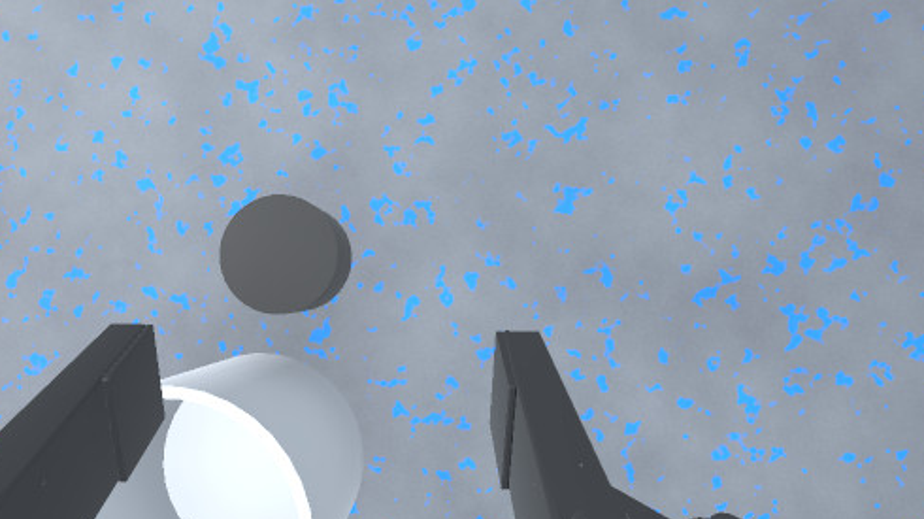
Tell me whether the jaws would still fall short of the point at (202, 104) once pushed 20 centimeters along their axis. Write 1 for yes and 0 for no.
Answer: 0
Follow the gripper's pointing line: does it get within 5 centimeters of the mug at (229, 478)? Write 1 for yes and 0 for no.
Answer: 0
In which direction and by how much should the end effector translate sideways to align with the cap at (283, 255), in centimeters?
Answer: 2.4 centimeters to the left.
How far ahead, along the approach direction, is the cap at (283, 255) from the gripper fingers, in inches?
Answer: Approx. 3.2 inches.
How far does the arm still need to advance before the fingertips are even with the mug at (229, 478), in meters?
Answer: Approx. 0.072 meters.
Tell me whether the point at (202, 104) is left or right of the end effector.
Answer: Left.
